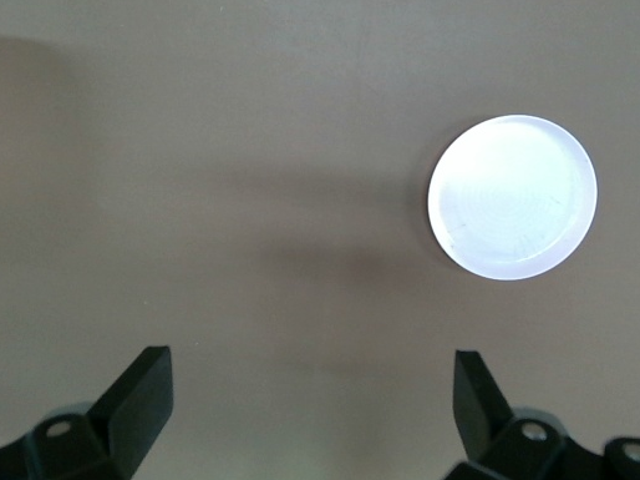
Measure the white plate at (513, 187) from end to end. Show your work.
Real span ≈ 18.6 cm
Opposite edges: (428, 198), (595, 198)
Span in pixels = 595 - 428 = 167 px
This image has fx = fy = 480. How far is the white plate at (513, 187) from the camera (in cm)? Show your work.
Depth = focal length · real span / span in pixels = 480 · 18.6 / 167 = 53.5 cm
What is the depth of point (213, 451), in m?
0.61
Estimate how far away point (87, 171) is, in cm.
54.7
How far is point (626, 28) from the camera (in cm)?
51.2
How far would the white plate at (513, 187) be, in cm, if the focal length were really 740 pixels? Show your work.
Depth = focal length · real span / span in pixels = 740 · 18.6 / 167 = 82.4 cm
